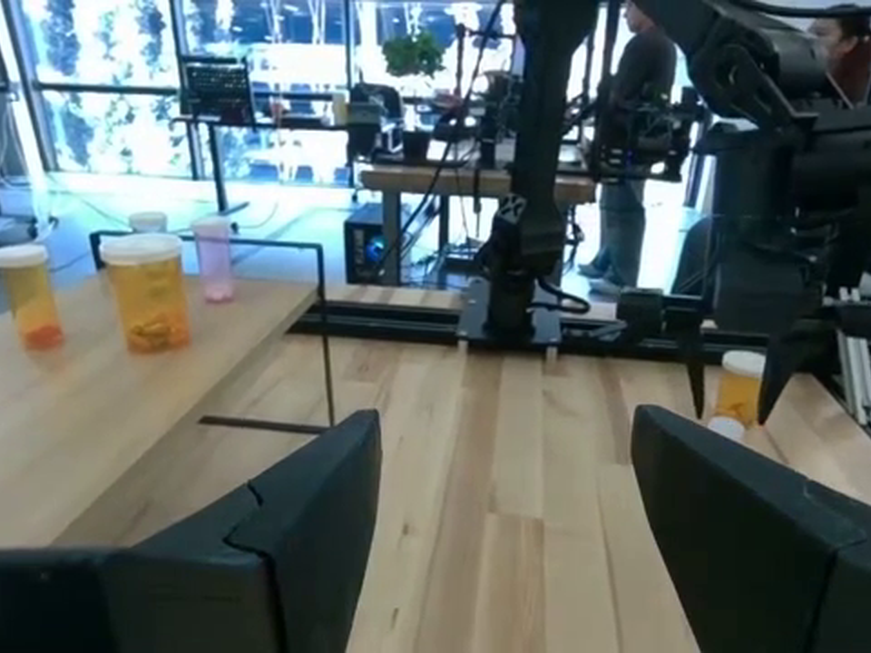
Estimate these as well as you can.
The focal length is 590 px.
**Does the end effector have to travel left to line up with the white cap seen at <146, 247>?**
yes

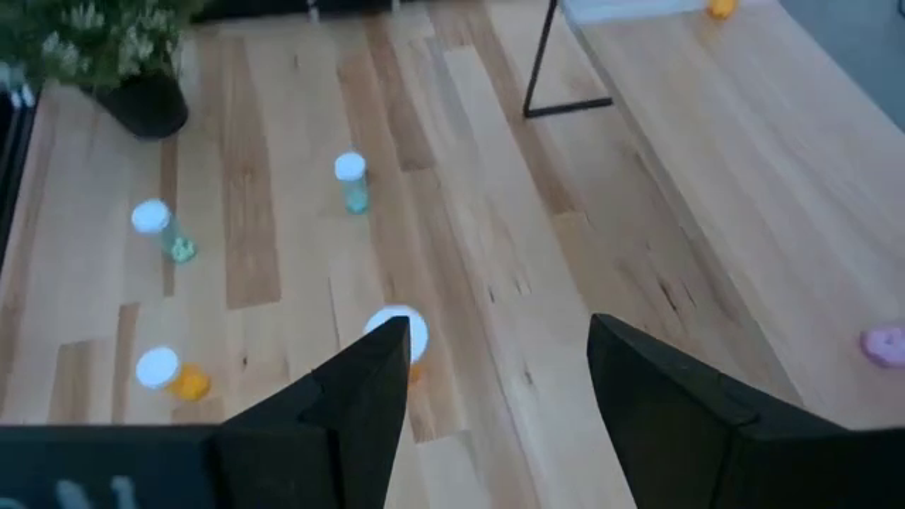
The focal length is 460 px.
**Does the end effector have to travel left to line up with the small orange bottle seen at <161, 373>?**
yes

